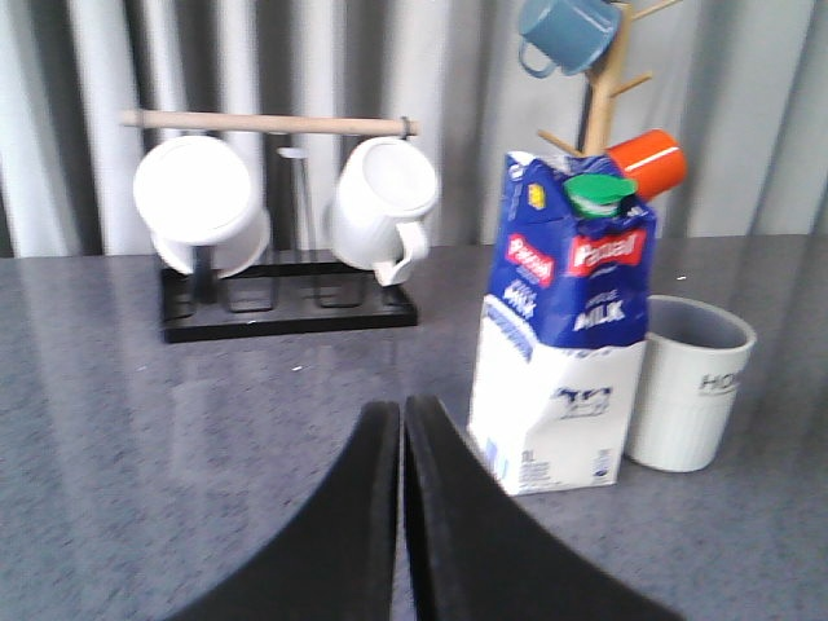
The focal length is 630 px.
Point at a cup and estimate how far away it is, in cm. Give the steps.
Position in the image: (688, 436)
Endpoints: (678, 471), (705, 304)
Size in the image = √((705 - 678)² + (471 - 304)²) = 169 px
Real size ≈ 11.3 cm
Depth = focal length · real size / size in the image = 630 · 11.3 / 169 = 42.1 cm
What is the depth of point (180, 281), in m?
0.61
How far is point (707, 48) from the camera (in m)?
0.75
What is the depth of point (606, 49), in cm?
61.5
